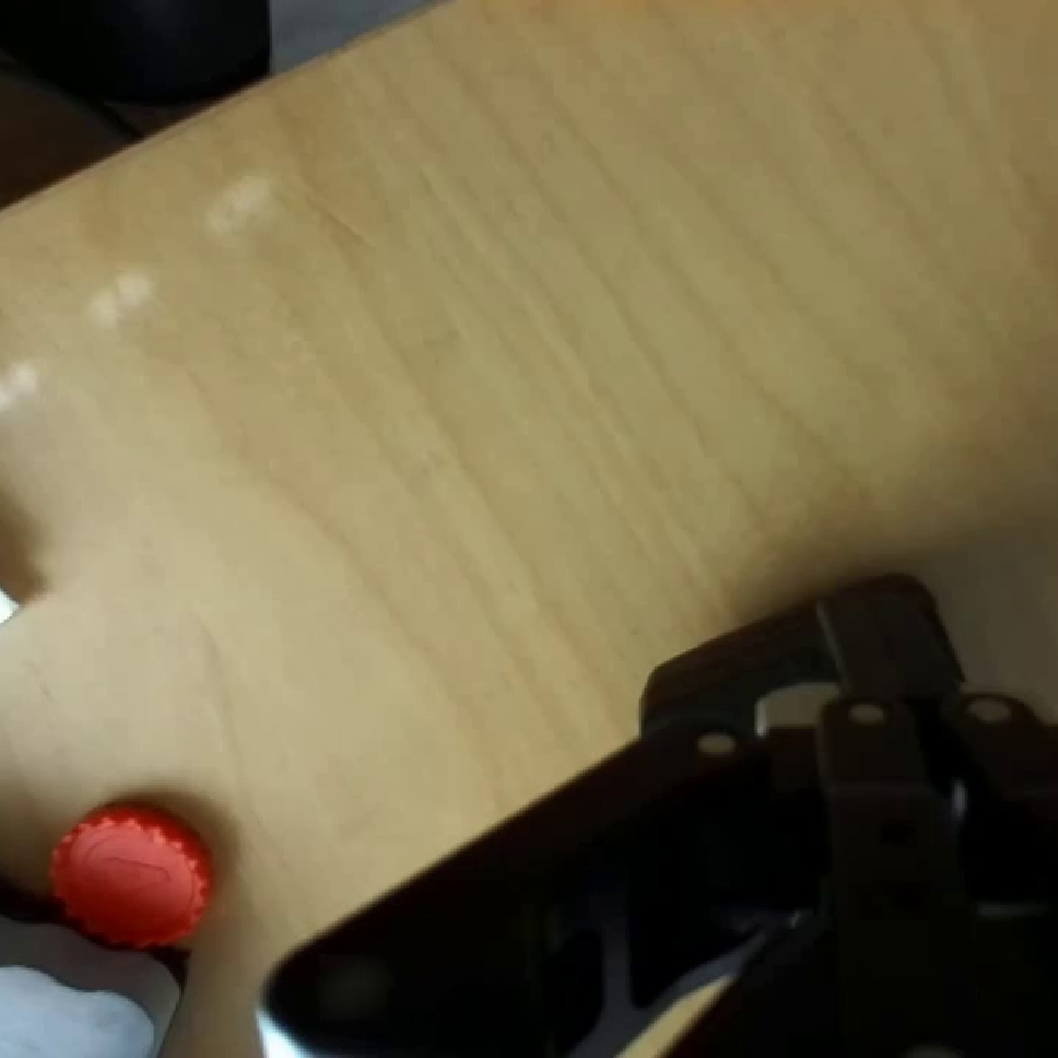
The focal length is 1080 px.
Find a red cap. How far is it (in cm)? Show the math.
Location: (132, 879)
Edge pixels: (55, 850), (208, 901)
Size in the image = √((208 − 55)² + (901 − 850)²) = 161 px
True size ≈ 3.2 cm
Depth = focal length × true size ÷ size in the image = 1080 × 3.2 ÷ 161 = 21.5 cm
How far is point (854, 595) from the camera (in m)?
0.169
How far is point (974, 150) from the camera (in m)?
0.173
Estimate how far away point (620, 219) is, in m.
0.179
